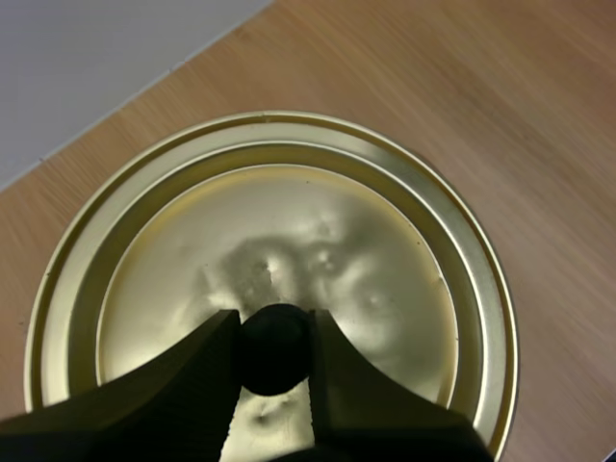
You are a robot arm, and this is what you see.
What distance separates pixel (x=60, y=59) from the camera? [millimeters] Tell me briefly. Looking through the camera, pixel (x=60, y=59) is about 291 mm away.
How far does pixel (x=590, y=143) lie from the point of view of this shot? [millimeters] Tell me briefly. In this image, the depth of pixel (x=590, y=143) is roughly 304 mm.
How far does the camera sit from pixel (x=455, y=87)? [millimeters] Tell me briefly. From the viewpoint of this photo, pixel (x=455, y=87) is 323 mm away.
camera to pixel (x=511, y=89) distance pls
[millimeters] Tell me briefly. From the lens, pixel (x=511, y=89) is about 319 mm away.
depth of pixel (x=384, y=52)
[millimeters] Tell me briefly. The range from the camera to pixel (x=384, y=52) is 335 mm.
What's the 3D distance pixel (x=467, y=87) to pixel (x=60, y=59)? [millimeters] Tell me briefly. Straight-line distance, pixel (x=467, y=87) to pixel (x=60, y=59): 334 mm.
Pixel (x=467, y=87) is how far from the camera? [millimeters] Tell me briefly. The z-distance from the camera to pixel (x=467, y=87) is 322 mm.
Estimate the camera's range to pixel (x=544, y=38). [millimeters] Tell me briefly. The estimated depth of pixel (x=544, y=38) from the camera is 329 mm.
